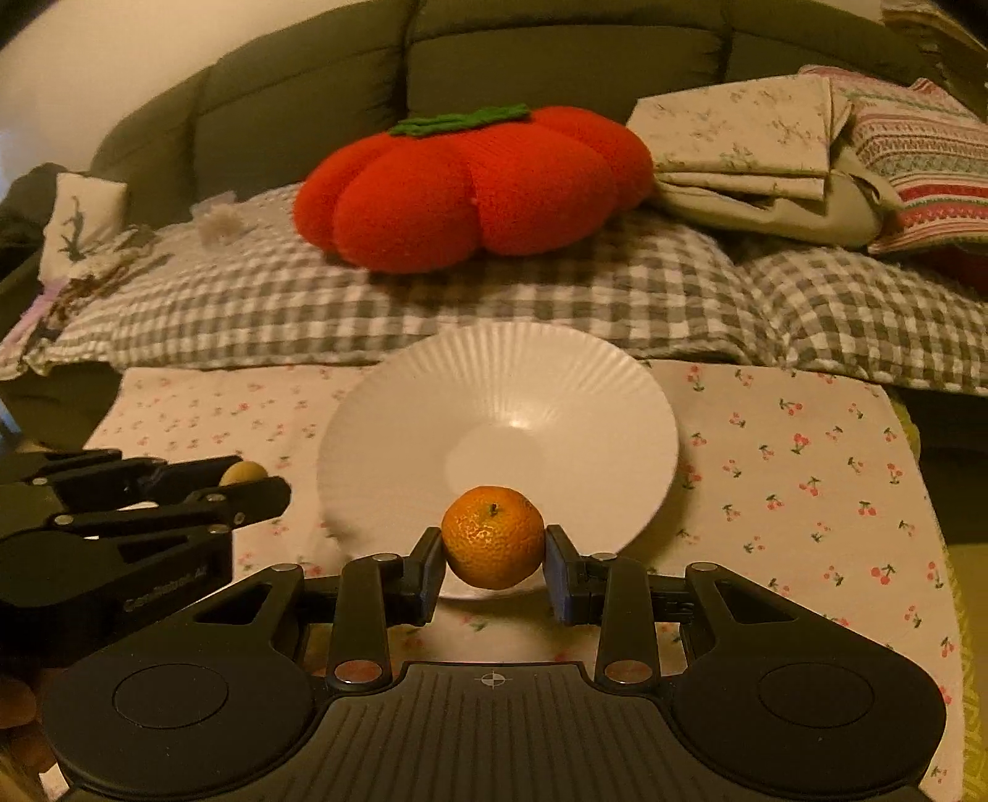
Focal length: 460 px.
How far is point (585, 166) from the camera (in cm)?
31.8
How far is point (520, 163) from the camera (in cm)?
31.4
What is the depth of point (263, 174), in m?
0.797
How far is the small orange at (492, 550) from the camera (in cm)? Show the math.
True span ≈ 3.1 cm
Edge pixels: (492, 487), (492, 589)
Span in pixels = 589 − 487 = 102 px
Distance = focal length × true span / span in pixels = 460 × 3.1 / 102 = 14.0 cm
